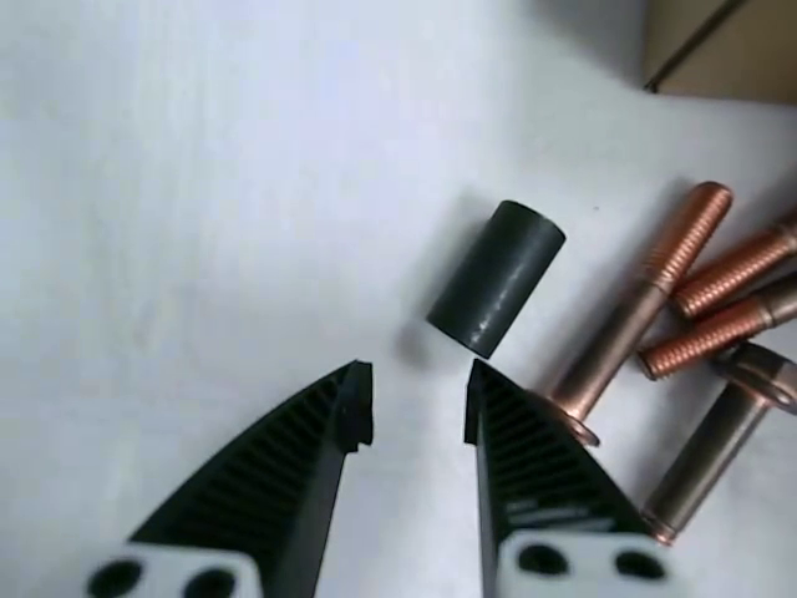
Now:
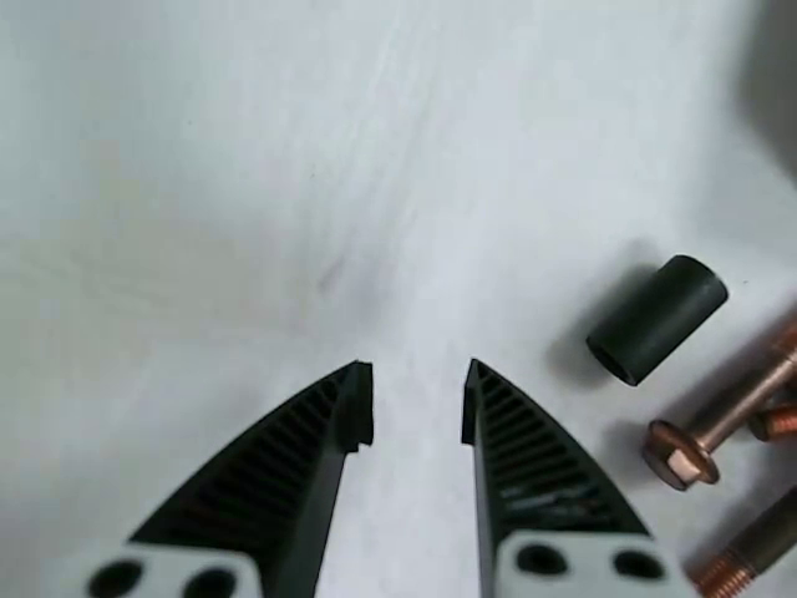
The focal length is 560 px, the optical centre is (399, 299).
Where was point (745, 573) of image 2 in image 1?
[665, 538]
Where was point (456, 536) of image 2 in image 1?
[345, 570]
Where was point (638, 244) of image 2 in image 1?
[465, 196]
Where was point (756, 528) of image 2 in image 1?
[666, 481]
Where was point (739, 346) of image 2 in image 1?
[605, 282]
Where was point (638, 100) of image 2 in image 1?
[432, 35]
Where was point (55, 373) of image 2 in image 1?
out of view
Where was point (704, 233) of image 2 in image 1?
[538, 166]
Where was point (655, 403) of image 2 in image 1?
[527, 367]
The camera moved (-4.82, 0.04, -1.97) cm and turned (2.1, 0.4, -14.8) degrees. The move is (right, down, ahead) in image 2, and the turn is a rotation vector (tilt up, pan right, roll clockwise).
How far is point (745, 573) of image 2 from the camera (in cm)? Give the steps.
In image 1: (665, 538)
Lens distortion: small
Corrected for the turn = (665, 538) rotated by (-2.1, -0.4, 14.8) degrees = (592, 623)
Parallax in x = 592 - 745 = -153 px
Pixels from centre = 592 - 399 = 193 px
Depth = (focal length * move right - pixels from centre * move ahead) / parallax = (560 * (-4.82) - 193 * (-1.97)) / (-153) = (-2699.2 - (-380.21)) / (-153) = -2318.99 / (-153) = 15.2 cm
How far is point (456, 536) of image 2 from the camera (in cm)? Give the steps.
In image 1: (345, 570)
Lens distortion: small
Corrected for the turn = (345, 570) rotated by (-2.1, -0.4, 14.8) degrees = (269, 572)
Parallax in x = 269 - 456 = -187 px
Pixels from centre = 269 - 399 = -130 px
Depth = (focal length * move right - pixels from centre * move ahead) / parallax = (560 * (-4.82) - (-130) * (-1.97)) / (-187) = (-2699.2 - 256.1) / (-187) = -2955.3 / (-187) = 15.8 cm
